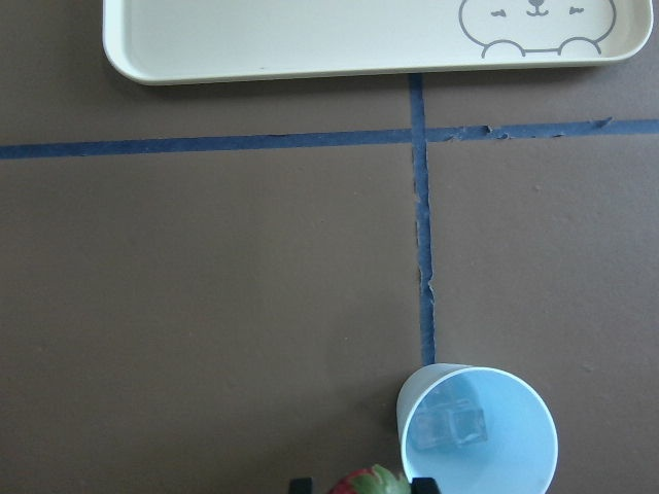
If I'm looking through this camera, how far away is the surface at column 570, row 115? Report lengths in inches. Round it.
13 in
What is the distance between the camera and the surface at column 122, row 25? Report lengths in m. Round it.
0.33 m
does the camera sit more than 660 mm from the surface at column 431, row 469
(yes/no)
no
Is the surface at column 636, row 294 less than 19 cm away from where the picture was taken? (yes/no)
no
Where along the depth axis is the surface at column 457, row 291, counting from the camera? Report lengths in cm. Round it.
32 cm
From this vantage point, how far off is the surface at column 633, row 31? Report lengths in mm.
334 mm
